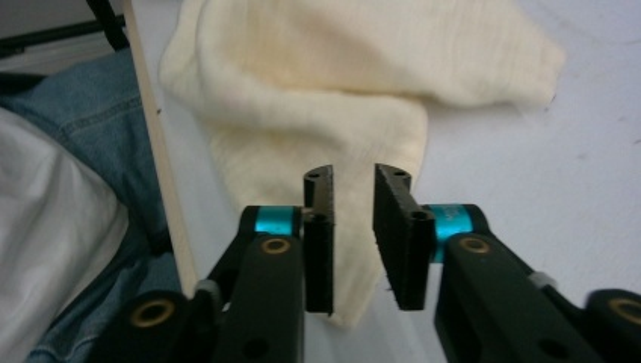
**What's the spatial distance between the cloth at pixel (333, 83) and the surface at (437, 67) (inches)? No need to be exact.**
The distance separating the cloth at pixel (333, 83) and the surface at (437, 67) is roughly 2 inches.

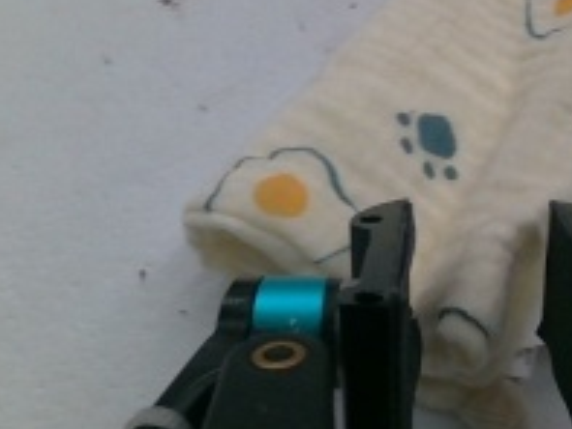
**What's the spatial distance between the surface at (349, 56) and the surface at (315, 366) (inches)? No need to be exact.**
The distance separating the surface at (349, 56) and the surface at (315, 366) is roughly 4 inches.

